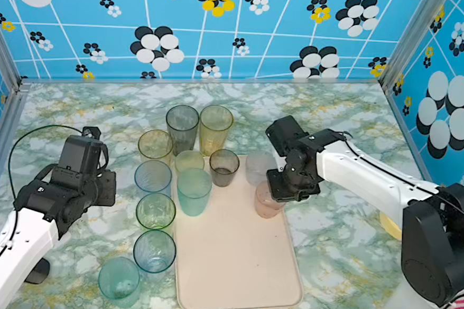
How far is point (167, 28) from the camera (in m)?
1.126
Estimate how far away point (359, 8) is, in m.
1.064
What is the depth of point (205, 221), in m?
0.939
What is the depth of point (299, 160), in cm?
66.9
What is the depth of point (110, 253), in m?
0.890
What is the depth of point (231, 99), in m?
1.186
